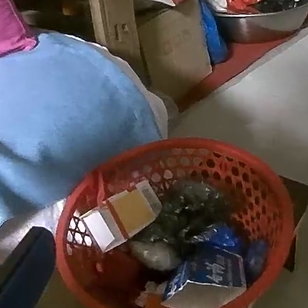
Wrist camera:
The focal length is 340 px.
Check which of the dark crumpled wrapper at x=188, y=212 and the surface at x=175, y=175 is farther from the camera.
The surface at x=175, y=175.

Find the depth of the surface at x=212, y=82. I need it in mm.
Approximately 1176 millimetres.

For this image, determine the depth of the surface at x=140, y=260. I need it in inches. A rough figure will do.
Approximately 14 inches.

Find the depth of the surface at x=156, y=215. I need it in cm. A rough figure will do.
Approximately 39 centimetres.

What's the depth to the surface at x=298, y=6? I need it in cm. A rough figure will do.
Approximately 123 centimetres.

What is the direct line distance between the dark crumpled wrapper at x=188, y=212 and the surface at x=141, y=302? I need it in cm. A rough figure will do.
Approximately 11 centimetres.

